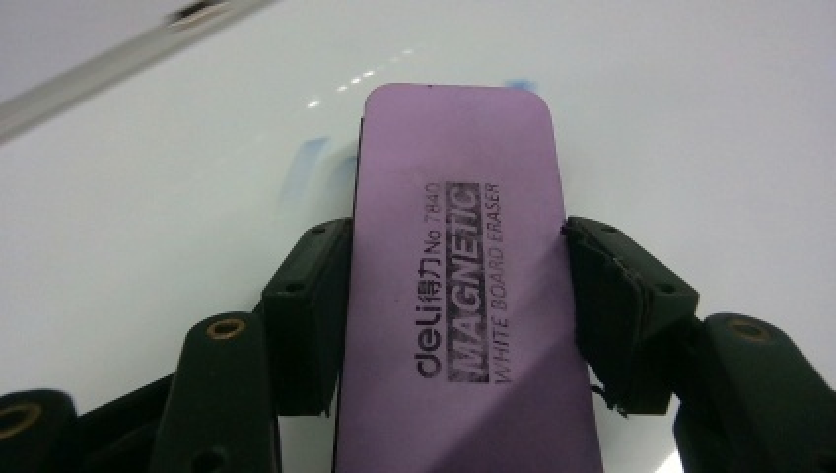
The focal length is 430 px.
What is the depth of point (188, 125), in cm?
15.1
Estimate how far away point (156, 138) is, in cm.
14.9
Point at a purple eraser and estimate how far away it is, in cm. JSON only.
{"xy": [466, 399], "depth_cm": 7.6}
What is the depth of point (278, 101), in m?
0.155
